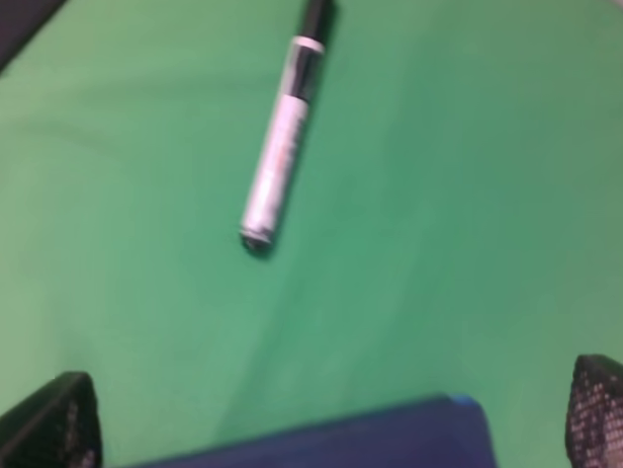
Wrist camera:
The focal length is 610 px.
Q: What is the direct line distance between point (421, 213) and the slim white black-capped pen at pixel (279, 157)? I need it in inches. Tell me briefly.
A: Just about 3 inches.
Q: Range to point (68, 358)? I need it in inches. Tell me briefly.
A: Estimated at 12 inches.
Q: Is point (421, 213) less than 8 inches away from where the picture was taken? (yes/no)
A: No.
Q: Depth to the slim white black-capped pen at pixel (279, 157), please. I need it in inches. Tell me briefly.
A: About 12 inches.
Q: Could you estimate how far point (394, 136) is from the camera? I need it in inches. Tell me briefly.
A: About 13 inches.
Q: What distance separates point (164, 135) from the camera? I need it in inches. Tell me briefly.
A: Depth: 13 inches.
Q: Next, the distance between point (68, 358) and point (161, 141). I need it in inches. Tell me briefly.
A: 5 inches
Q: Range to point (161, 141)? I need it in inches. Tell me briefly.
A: Looks like 13 inches.
